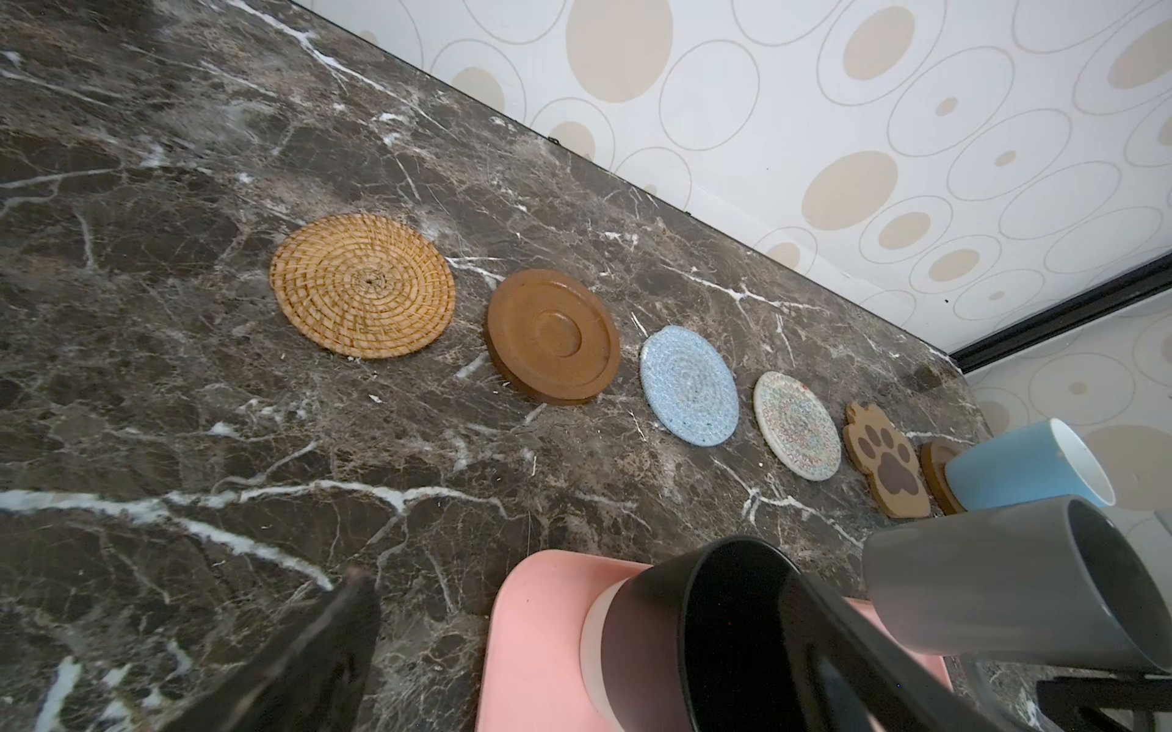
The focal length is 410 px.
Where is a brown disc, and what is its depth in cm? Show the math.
Position in the image: (555, 354)
Endpoints: (496, 290), (606, 385)
Size in pixels = √((606 − 496)² + (385 − 290)²) = 145 px
Physical size ≈ 10.6 cm
Depth = focal length × physical size ÷ size in pixels = 410 × 10.6 ÷ 145 = 30.0 cm
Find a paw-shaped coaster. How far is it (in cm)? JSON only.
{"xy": [881, 451], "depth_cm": 45.1}
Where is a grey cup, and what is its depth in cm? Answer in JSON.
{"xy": [1027, 583], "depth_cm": 21.8}
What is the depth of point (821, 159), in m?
0.490
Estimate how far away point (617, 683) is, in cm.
18.6
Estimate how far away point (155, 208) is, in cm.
23.6
